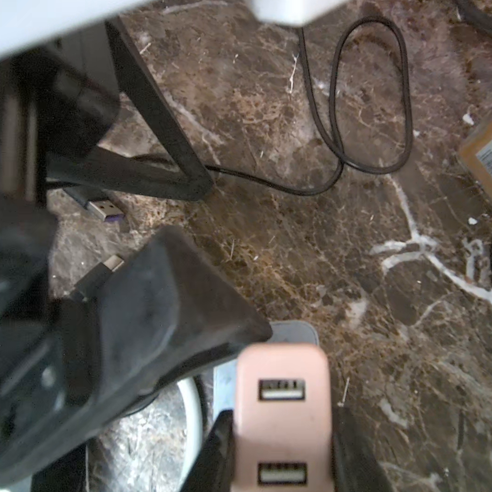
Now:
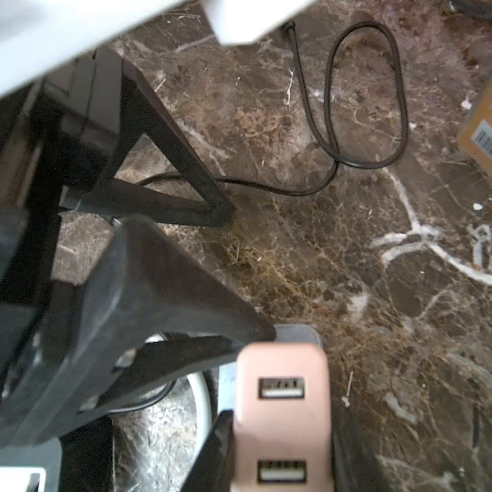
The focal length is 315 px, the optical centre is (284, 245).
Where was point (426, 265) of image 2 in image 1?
[423, 275]
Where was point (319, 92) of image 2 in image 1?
[323, 85]
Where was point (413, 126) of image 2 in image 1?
[416, 134]
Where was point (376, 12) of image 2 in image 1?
[385, 8]
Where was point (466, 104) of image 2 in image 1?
[467, 118]
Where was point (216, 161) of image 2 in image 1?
[209, 146]
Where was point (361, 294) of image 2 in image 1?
[360, 300]
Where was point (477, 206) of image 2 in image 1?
[472, 220]
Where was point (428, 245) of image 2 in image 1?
[426, 255]
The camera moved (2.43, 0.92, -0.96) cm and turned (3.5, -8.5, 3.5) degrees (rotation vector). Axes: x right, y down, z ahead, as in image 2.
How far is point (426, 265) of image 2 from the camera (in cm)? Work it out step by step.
Same point in image 1: (423, 275)
Lens distortion: small
Corrected for the turn = (423, 275) rotated by (-3.5, 8.5, -3.5) degrees = (487, 287)
Parallax in x = 487 − 426 = 61 px
Pixels from centre = 487 − 284 = 203 px
Depth = (focal length × move right − pixels from centre × move ahead) ÷ parallax = (315 × 2.43 − 203 × (-0.96)) ÷ 61 = (765.45 − (-194.88)) ÷ 61 = 960.33 ÷ 61 = 15.7 cm
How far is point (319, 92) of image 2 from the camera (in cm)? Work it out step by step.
Same point in image 1: (323, 85)
Lens distortion: small, but non-square pixels can throw off triangulation
Estimated depth ≈ 19.6 cm
